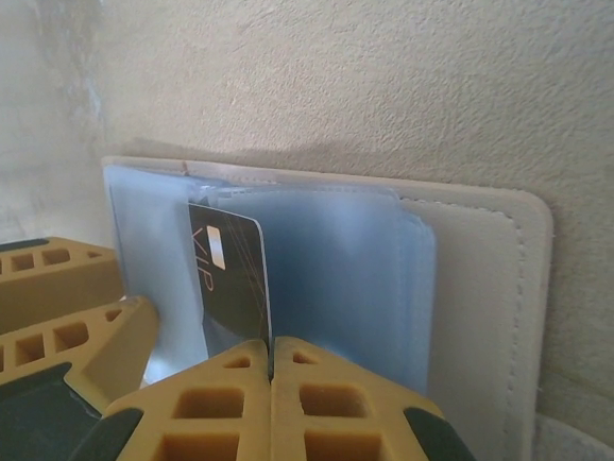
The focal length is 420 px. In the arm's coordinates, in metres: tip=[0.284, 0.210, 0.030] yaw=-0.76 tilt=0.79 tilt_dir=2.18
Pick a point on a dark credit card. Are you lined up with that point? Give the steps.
Dark credit card: at (227, 238)
Spot straight below the gripper: (319, 330)
Offset right in the picture ≈ -0.024 m
Offset up in the picture ≈ 0.020 m
Picture right, in the arm's axes = (cos(yaw), sin(yaw)) = (cos(-0.76), sin(-0.76)) = (0.725, -0.689)
Picture up, in the arm's axes = (-sin(yaw), cos(yaw)) = (0.689, 0.725)
Move = offset right * picture right + offset up * picture up = -0.024 * (0.725, -0.689) + 0.020 * (0.689, 0.725) = (-0.004, 0.031) m
Target = tip + move = (0.284, 0.210) + (-0.004, 0.031) = (0.280, 0.241) m
Length of the move = sqrt((-0.004)^2 + 0.031^2) = 0.031 m
Lined up (within 0.02 m)? 0.031 >= 0.02, so no
